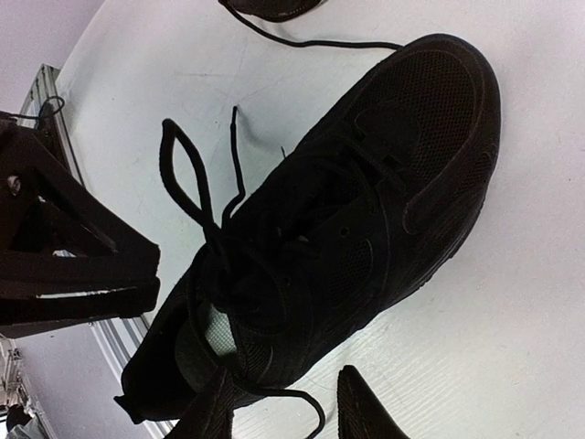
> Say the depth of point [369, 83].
14.1 cm
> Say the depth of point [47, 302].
9.8 cm
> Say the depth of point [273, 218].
13.1 cm
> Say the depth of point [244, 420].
23.8 cm
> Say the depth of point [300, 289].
11.9 cm
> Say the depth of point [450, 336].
17.4 cm
